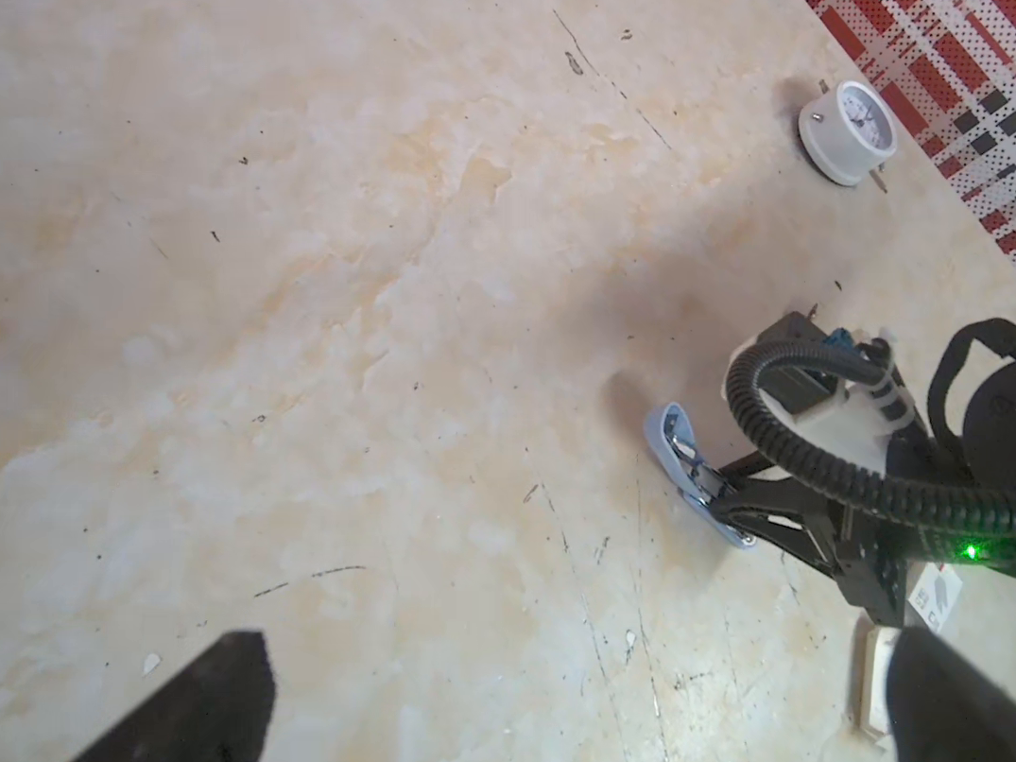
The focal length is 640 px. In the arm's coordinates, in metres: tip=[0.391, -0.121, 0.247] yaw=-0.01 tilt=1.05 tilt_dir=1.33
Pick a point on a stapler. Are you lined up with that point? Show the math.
Stapler: at (696, 475)
Spot straight below the gripper: (364, 702)
Offset right in the image ~ 0.179 m
Offset up in the image ~ 0.113 m
Image right, in the arm's axes = (cos(yaw), sin(yaw)) = (cos(-0.01), sin(-0.01)) = (1.000, -0.010)
Image up, in the arm's axes = (-sin(yaw), cos(yaw)) = (0.010, 1.000)
Move = offset right * image right + offset up * image up = 0.179 * (1.000, -0.010) + 0.113 * (0.010, 1.000) = (0.180, 0.111) m
New position = tip + move = (0.391, -0.121) + (0.180, 0.111) = (0.571, -0.010) m
Distance to move = sqrt(0.180**2 + 0.111**2) = 0.211 m
Lined up (within 0.02 m)? 0.211 >= 0.02, so no
